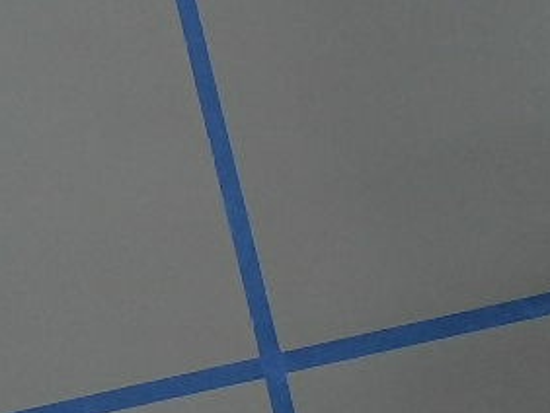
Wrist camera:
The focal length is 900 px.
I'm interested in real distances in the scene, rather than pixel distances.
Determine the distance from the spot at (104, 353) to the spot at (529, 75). Approx. 0.242 m
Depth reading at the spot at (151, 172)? Approx. 0.442 m
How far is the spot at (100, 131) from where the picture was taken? Approx. 0.446 m
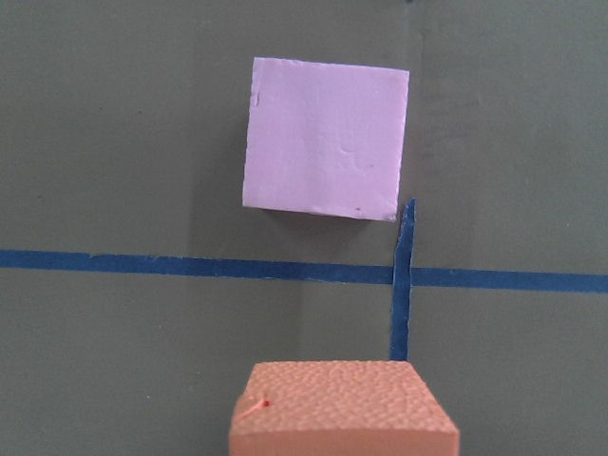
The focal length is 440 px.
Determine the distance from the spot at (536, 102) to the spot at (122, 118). Approx. 0.219 m
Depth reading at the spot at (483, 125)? Approx. 0.234 m
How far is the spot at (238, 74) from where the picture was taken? Approx. 0.233 m
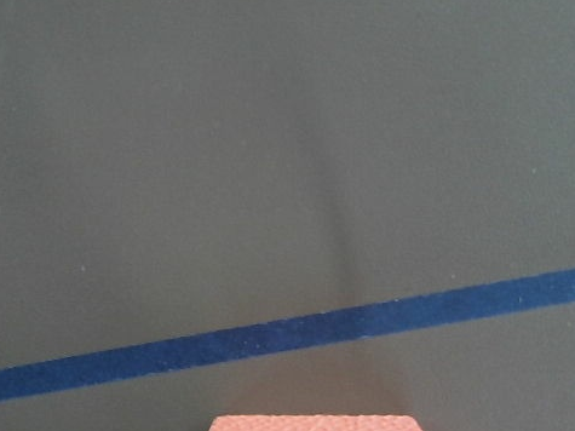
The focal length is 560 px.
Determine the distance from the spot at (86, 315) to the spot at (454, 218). Approx. 0.116 m
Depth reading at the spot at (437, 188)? Approx. 0.172 m
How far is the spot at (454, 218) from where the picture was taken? Approx. 0.171 m
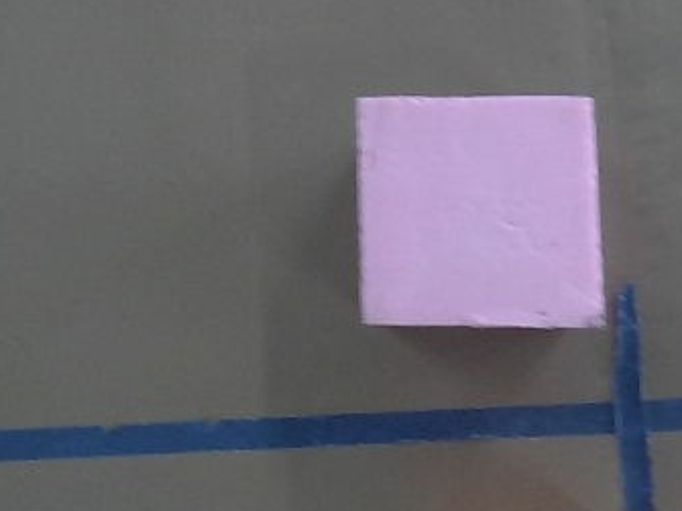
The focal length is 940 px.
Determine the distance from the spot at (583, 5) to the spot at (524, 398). Approx. 0.130 m
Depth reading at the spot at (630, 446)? Approx. 0.294 m
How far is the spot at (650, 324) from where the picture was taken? Approx. 0.296 m
